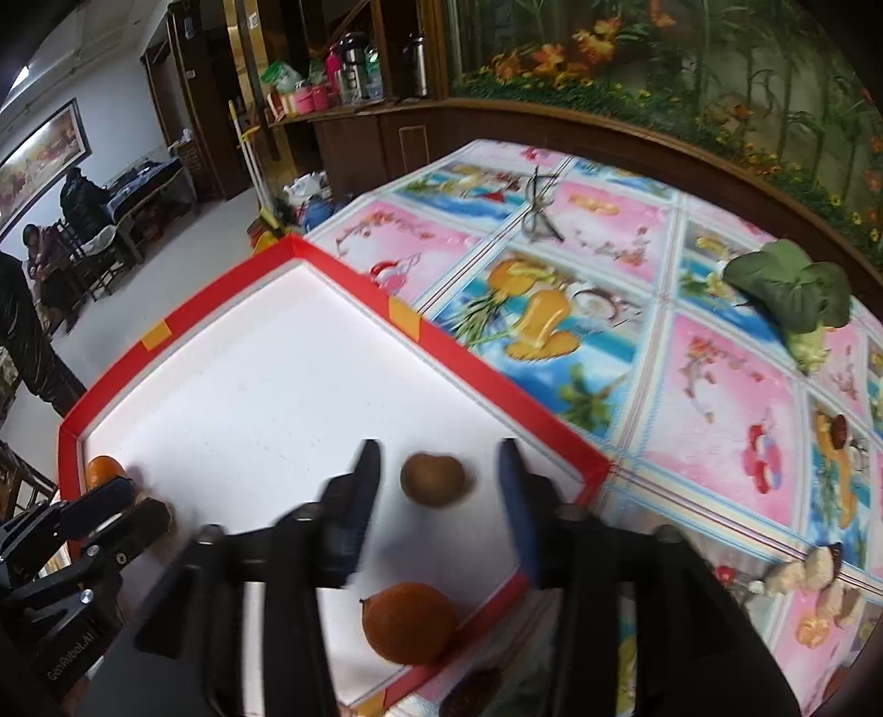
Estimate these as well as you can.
Determine whether the colourful picture cloth at (718, 397) is down or up from the orange at (409, 624) in the image.
up

If the orange at (409, 624) were slid to the tray at (475, 364), which way would it move in the image, down or up?
up

The orange at (409, 624) is fixed in place; which horizontal direction should the colourful picture cloth at (718, 397) be shifted to reach it?
left

